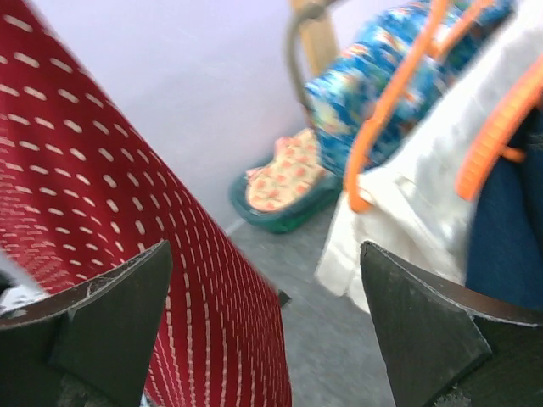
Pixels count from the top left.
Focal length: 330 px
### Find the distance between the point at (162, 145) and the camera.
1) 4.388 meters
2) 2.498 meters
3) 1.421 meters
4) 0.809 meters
4) 0.809 meters

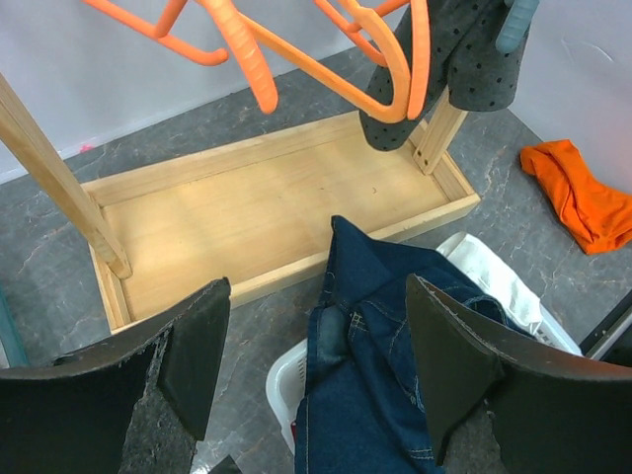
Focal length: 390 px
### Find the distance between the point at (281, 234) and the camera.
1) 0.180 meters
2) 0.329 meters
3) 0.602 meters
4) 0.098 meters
3) 0.602 meters

